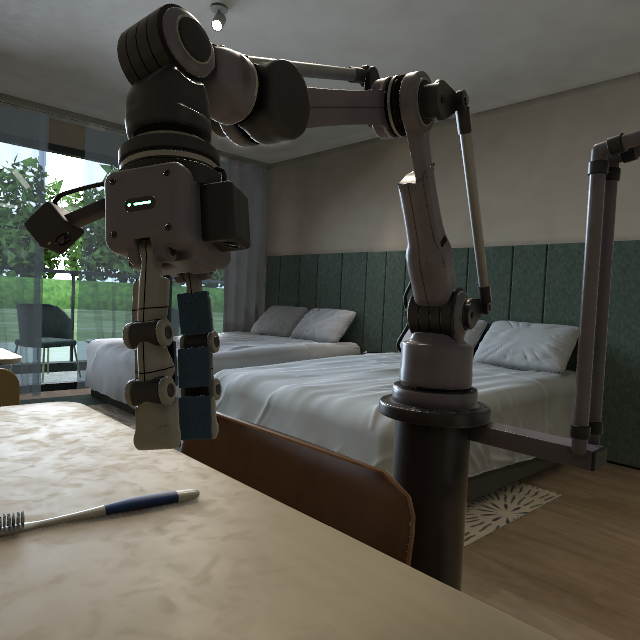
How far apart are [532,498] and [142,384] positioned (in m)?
3.086

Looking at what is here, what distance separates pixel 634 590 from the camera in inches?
79.46

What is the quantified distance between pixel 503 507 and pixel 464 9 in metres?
2.724

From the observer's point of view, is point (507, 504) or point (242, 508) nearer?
point (242, 508)

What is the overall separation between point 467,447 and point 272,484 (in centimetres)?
31.4

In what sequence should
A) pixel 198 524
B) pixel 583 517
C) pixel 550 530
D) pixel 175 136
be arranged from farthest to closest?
pixel 583 517 > pixel 550 530 > pixel 198 524 > pixel 175 136

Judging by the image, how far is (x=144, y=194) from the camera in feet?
0.990

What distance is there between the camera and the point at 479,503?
2.820 meters

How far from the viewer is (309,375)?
10.922ft

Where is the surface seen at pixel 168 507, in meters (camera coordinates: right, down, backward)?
(-0.150, 0.186, -0.525)

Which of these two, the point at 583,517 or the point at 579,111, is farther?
the point at 579,111

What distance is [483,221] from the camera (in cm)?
445.5

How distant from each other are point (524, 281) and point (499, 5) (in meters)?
1.978

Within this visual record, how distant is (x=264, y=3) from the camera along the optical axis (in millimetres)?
2981

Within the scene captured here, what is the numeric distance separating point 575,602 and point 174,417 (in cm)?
214.1

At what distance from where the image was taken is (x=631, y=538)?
2484 millimetres

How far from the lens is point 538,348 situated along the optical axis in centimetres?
375.5

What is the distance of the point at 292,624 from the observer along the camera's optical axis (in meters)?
0.347

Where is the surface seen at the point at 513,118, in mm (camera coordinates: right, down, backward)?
(1561, -1625, -4267)

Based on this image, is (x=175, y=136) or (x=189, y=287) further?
(x=189, y=287)

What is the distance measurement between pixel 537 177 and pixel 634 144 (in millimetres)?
3846

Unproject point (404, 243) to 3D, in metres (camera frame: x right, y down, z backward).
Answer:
(0.808, -0.732, -5.060)

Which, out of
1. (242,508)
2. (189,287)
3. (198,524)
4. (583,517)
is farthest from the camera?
(583,517)
